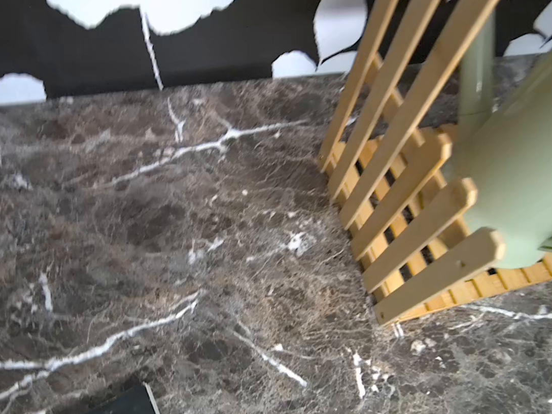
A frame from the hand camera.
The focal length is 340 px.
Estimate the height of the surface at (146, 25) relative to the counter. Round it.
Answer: approximately 0.07 metres
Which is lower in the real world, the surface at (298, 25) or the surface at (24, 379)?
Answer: the surface at (24, 379)
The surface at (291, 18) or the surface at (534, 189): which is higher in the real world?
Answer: the surface at (534, 189)
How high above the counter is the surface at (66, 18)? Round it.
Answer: approximately 0.09 metres
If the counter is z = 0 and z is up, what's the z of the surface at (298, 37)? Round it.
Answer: approximately 0.05 metres
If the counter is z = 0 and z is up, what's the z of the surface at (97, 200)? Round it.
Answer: approximately 0.00 metres
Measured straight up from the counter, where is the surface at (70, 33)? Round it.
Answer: approximately 0.07 metres
